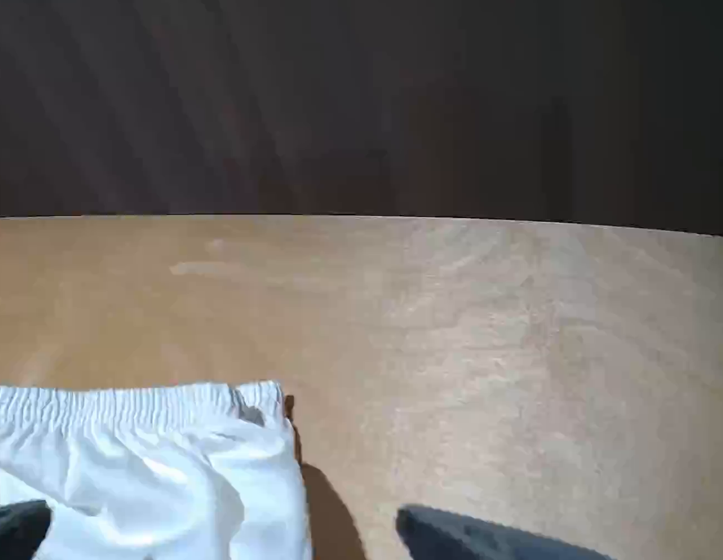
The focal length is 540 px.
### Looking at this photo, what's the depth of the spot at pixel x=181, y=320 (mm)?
247 millimeters.

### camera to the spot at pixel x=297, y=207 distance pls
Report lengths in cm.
107.1 centimeters.

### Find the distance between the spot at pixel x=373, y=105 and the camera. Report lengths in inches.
34.5 inches.

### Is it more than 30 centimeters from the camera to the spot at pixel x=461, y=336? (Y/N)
N.

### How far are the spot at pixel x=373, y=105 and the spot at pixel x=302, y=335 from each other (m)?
0.719 meters.

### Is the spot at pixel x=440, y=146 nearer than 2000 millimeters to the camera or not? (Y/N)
Y.

